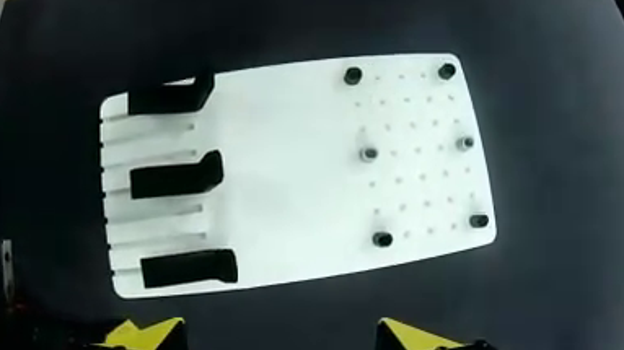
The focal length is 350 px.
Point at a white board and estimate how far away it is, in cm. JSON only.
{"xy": [300, 205], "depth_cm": 23.8}
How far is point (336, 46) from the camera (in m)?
0.252
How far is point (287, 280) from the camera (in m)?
0.235
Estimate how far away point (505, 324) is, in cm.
23.9
